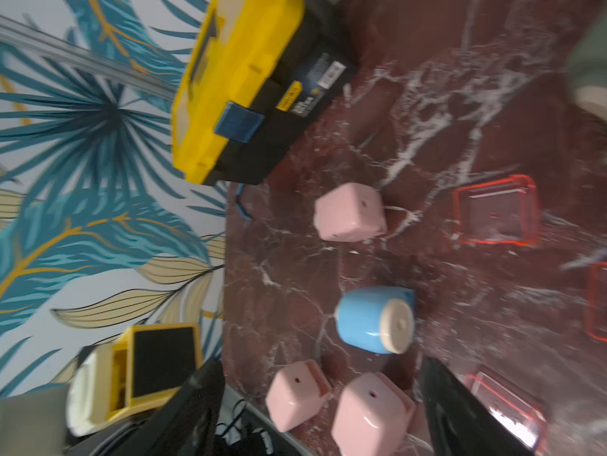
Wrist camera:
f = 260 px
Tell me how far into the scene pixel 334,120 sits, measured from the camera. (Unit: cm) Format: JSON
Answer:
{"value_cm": 42.6}
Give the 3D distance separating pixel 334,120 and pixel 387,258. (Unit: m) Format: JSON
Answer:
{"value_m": 0.234}
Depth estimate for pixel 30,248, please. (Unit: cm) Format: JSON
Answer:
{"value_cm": 55.5}
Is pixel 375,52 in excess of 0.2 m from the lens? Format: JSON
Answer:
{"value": true}
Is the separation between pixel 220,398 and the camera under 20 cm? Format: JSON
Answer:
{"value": true}
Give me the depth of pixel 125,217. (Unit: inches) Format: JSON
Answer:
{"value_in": 26.0}
